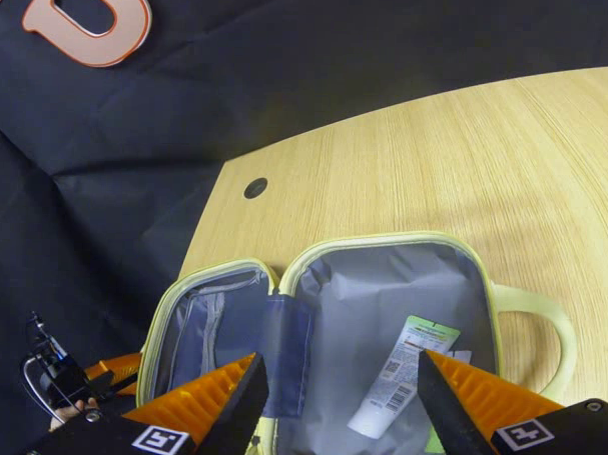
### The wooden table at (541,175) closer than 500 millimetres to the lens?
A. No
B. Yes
B.

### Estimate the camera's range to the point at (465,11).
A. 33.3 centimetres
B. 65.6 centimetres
A.

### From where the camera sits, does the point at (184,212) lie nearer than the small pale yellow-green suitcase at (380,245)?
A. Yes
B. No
B.

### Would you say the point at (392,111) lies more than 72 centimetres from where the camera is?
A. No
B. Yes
A.

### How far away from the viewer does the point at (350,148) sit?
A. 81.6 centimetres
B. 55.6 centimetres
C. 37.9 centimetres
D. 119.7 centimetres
B.

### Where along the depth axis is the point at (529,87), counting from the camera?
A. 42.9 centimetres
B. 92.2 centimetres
A.

